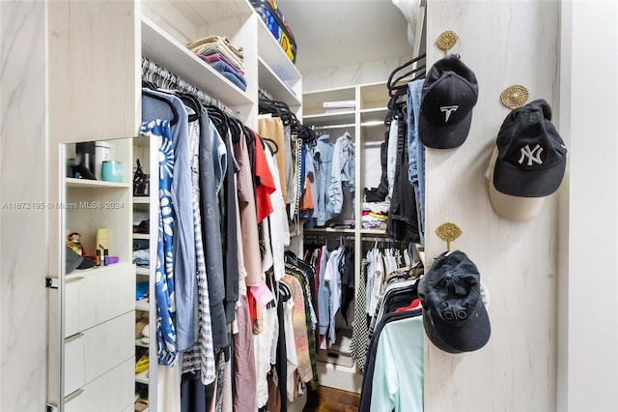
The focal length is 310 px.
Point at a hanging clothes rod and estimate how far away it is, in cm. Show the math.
Pixel: (181, 85)
Endpoints: (142, 66), (239, 116)
Size in the image = √((239 - 142)² + (116 - 66)²) = 109 px
True size ≈ 38.3 cm
Distance = focal length · true size / size in the image = 310 · 38.3 / 109 = 108.9 cm
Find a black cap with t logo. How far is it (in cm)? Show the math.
Pixel: (447, 103)
Endpoints: (439, 148), (456, 54)
Size in the image = √((456 - 439)² + (148 - 54)²) = 96 px
True size ≈ 24.8 cm
Distance = focal length · true size / size in the image = 310 · 24.8 / 96 = 80.1 cm
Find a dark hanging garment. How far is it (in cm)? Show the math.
Pixel: (212, 238)
Endpoints: (203, 110), (220, 348)
Size in the image = √((220 - 203)² + (348 - 110)²) = 239 px
True size ≈ 72.8 cm
Distance = focal length · true size / size in the image = 310 · 72.8 / 239 = 94.4 cm
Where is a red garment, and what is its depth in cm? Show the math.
Pixel: (263, 182)
Endpoints: (258, 136), (265, 218)
Size in the image = √((265 - 258)² + (218 - 136)²) = 82 px
True size ≈ 32.7 cm
Distance = focal length · true size / size in the image = 310 · 32.7 / 82 = 123.6 cm
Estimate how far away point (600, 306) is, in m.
0.778
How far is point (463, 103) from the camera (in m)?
0.788
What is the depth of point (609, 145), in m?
0.778
